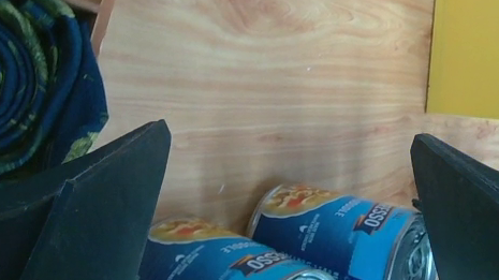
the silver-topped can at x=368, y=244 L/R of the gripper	right
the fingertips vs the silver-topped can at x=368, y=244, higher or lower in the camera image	higher
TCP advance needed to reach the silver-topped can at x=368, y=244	0.7 centimeters
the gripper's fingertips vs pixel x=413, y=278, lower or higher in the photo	higher
